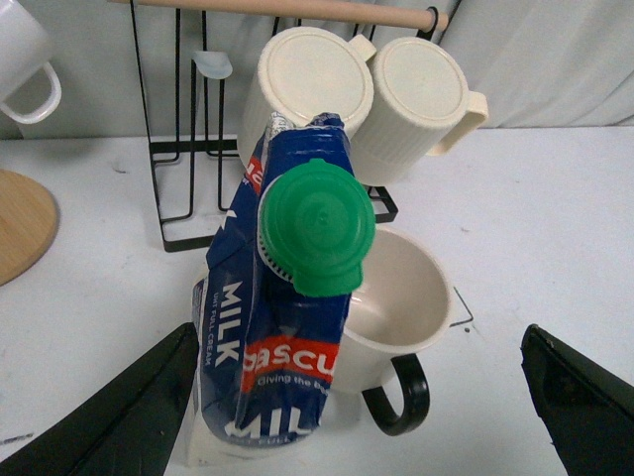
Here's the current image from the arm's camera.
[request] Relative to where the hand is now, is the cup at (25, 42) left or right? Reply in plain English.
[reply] That's left.
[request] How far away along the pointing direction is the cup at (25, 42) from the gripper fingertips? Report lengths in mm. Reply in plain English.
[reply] About 178 millimetres along the axis.
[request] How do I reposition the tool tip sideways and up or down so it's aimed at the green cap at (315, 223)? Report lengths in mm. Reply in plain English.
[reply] Move 9 millimetres to the left and 26 millimetres up to align with the green cap at (315, 223).
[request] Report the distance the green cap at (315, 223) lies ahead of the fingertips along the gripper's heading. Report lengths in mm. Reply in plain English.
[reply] 7 millimetres along the approach axis.
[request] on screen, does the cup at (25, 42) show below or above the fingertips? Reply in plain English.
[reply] In the picture, the cup at (25, 42) is above the fingertips.
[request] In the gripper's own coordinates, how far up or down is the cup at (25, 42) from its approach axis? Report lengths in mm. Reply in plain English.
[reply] I'd say 57 millimetres up.
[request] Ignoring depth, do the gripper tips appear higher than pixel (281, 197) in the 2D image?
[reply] No.
